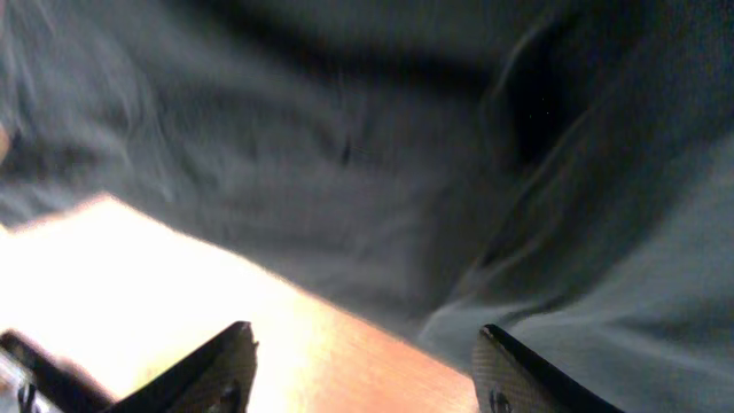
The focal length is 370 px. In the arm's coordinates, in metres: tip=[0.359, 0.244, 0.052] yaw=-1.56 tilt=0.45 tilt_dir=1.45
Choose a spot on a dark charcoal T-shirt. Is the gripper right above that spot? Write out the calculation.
Dark charcoal T-shirt: at (457, 156)
Spot straight below the gripper: (428, 247)
Error right in the picture ≈ 0.008 m
Error up in the picture ≈ 0.038 m
Picture right, in the arm's axes = (cos(yaw), sin(yaw)) = (cos(-1.56), sin(-1.56)) = (0.011, -1.000)
Picture up, in the arm's axes = (-sin(yaw), cos(yaw)) = (1.000, 0.011)
Move = error right × picture right + error up × picture up = 0.008 × (0.011, -1.000) + 0.038 × (1.000, 0.011) = (0.038, -0.008) m
Target = tip + move = (0.359, 0.244) + (0.038, -0.008) = (0.397, 0.236) m
Distance to move = √(0.038² + (-0.008)²) = 0.039 m
Lined up (within 0.02 m)? 0.039 ≥ 0.02, so no
